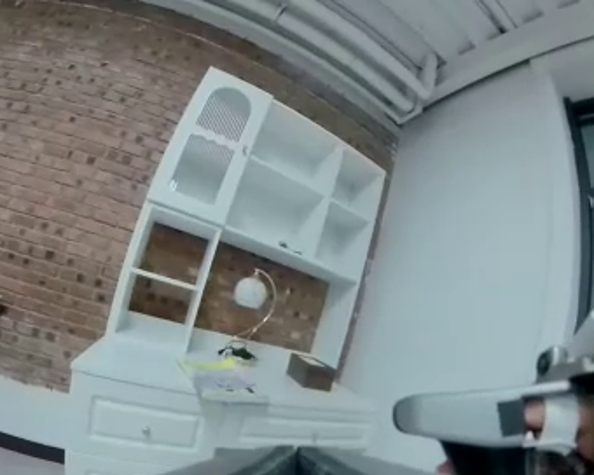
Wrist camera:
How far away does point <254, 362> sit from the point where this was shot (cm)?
I'd estimate 100.2 centimeters.
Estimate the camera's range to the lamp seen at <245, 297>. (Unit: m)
Roughly 1.023 meters from the viewpoint.
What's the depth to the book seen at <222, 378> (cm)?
I'd estimate 64.4 centimeters.
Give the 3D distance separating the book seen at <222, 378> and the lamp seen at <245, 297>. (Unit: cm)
That's roughly 40.8 centimeters.
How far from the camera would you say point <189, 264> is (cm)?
Roughly 121.3 centimeters from the viewpoint.
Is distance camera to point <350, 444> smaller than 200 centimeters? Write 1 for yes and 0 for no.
1
